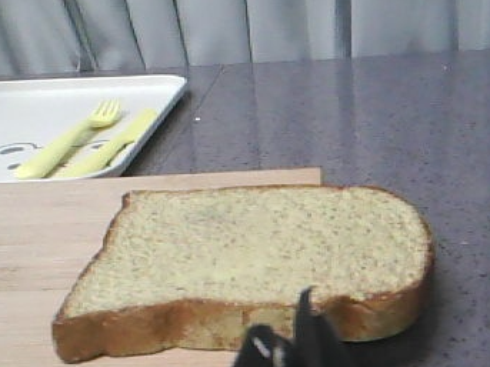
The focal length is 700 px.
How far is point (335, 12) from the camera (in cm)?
74.3
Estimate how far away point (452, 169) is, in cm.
44.4
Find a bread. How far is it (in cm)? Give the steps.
Pixel: (193, 264)
Edge pixels: (77, 279), (432, 252)
Apparent size = sqrt((432 - 77)**2 + (279 - 252)**2) = 356 px
Real size ~ 14.1 cm
Distance from the camera = focal length * real size / apparent size = 700 * 14.1 / 356 = 27.7 cm
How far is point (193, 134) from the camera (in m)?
0.544
